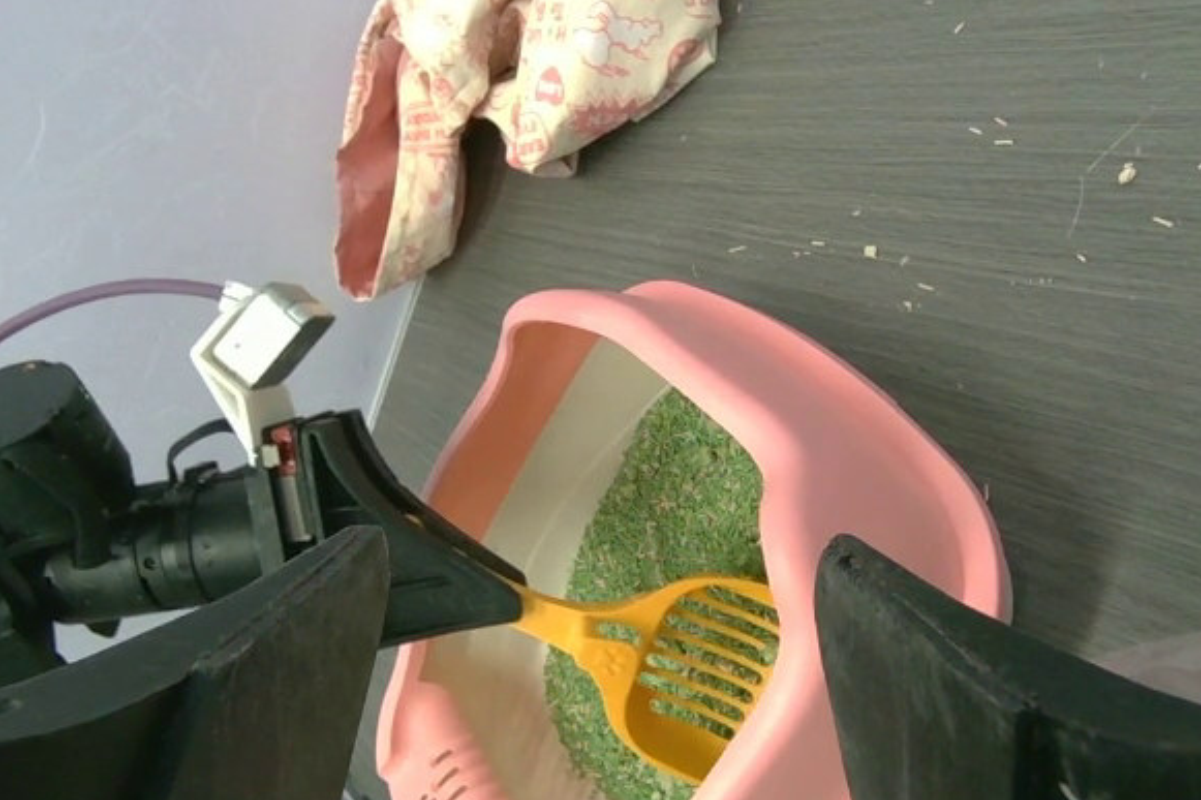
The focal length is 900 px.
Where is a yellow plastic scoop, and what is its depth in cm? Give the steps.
Pixel: (676, 650)
Edges: (645, 594), (653, 763)
Size in pixels = sqrt((653 - 645)^2 + (763 - 594)^2) = 169 px
Real size ≈ 8.0 cm
Distance = focal length * real size / size in pixels = 900 * 8.0 / 169 = 42.6 cm
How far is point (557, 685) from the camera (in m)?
0.558
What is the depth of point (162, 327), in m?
0.764
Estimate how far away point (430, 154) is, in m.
0.687
